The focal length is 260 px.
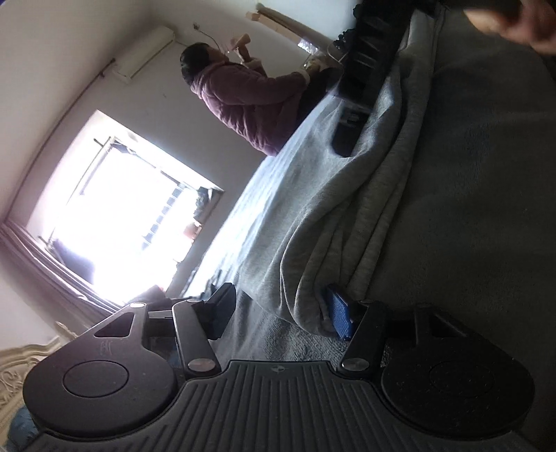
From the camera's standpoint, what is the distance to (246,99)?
1045mm

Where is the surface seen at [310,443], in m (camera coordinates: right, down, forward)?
(0.006, 0.041, 0.037)

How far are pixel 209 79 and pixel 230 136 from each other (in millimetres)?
1378

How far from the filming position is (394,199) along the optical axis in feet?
0.462

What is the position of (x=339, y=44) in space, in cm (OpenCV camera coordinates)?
(40.9, -126.2, 142.6)

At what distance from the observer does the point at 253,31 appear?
1.840 meters

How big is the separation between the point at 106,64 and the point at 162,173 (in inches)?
62.26

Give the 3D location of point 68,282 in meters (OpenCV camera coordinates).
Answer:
(-1.958, 0.496, 1.777)

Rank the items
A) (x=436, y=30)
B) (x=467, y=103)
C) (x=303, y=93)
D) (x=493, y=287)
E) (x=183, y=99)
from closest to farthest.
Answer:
(x=493, y=287) < (x=467, y=103) < (x=436, y=30) < (x=303, y=93) < (x=183, y=99)

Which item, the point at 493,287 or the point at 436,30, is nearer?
the point at 493,287

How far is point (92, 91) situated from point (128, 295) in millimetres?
2291

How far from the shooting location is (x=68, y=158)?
79.53 inches

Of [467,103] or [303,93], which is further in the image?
[303,93]

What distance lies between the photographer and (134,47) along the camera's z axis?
6.631ft

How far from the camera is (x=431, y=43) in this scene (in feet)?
0.581

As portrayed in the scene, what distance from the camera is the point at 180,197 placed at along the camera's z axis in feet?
9.676

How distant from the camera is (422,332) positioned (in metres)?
0.068

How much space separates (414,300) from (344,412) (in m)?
0.075

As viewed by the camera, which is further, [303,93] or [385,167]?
[303,93]

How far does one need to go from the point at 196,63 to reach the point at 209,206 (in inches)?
61.32

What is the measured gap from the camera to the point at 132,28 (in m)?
1.908

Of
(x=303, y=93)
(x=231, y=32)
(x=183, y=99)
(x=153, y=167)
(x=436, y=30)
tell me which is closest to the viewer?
(x=436, y=30)

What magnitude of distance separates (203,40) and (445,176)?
9.945 ft
